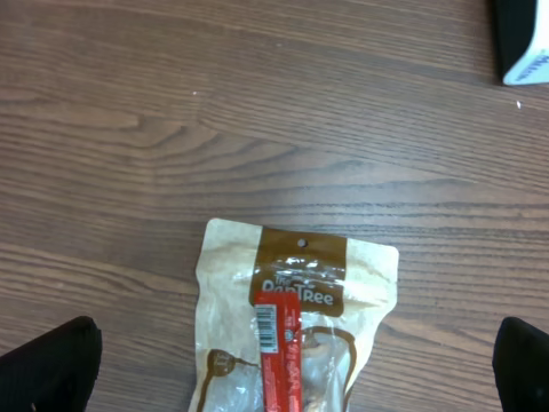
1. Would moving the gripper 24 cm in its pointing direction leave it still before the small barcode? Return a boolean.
False
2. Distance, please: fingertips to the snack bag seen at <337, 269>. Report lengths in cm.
19.4 cm
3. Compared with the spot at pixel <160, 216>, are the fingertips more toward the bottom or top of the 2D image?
Bottom
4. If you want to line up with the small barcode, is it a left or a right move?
Left
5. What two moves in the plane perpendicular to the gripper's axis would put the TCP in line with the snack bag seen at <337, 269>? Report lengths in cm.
Right: 3.6 cm and down: 9.6 cm
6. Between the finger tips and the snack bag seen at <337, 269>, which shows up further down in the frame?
The finger tips
